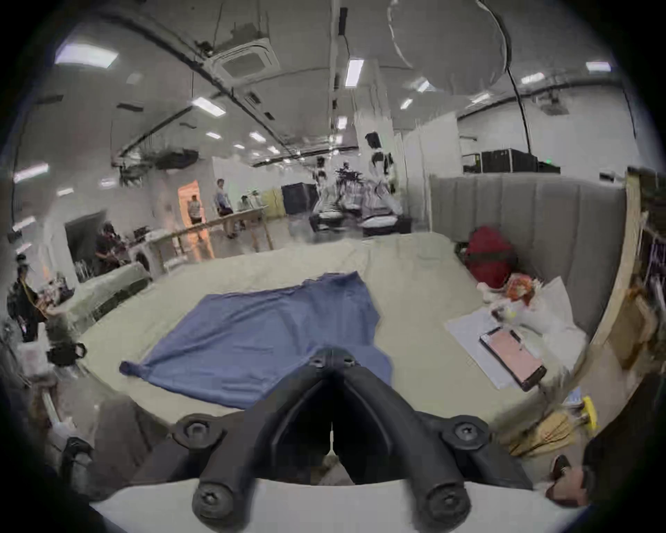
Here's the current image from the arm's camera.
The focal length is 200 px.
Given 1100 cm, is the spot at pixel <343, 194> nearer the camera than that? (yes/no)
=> yes
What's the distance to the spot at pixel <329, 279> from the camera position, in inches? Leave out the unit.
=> 24.5
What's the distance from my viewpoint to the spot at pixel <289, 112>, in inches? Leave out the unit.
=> 256.6
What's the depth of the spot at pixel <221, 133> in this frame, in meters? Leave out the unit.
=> 6.062
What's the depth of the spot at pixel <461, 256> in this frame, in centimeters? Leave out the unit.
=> 68.6
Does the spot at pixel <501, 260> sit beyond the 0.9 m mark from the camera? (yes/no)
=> no
